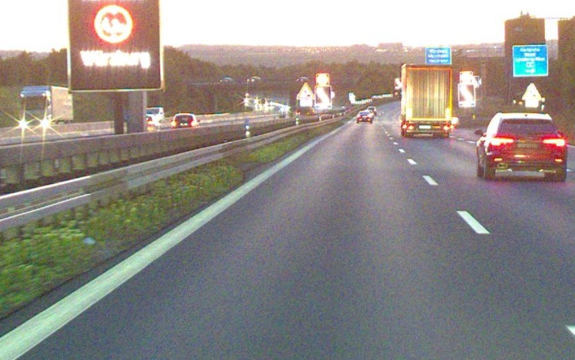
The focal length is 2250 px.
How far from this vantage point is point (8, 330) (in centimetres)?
1585

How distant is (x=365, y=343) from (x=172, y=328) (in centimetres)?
162

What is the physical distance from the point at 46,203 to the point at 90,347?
6875 mm

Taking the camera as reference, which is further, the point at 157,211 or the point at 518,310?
the point at 157,211

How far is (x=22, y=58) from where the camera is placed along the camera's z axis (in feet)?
141

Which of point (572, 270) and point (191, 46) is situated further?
point (191, 46)

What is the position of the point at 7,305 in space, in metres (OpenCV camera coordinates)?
(-2.21, 0.98, 17.90)

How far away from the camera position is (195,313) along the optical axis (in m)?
17.1

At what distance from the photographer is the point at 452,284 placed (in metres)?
19.5

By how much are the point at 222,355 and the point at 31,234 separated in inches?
359

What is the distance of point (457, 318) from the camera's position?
1657 cm

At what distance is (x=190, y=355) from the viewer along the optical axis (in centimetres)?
1421

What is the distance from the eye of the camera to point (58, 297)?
18.7m

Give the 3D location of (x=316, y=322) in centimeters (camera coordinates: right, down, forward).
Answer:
(21, 103, 1647)

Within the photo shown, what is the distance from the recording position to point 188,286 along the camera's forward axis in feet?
63.0

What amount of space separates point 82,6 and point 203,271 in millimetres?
22011

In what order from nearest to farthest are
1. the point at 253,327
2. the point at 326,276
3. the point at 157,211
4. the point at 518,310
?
the point at 253,327
the point at 518,310
the point at 326,276
the point at 157,211

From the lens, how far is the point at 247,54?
42799 millimetres

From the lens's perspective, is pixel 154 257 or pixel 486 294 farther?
pixel 154 257

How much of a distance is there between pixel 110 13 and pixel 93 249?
19907mm

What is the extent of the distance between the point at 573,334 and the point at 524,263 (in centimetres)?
718

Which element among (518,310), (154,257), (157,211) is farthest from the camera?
(157,211)

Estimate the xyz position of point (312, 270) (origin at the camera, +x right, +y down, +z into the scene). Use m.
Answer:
(0.23, 0.85, 21.27)
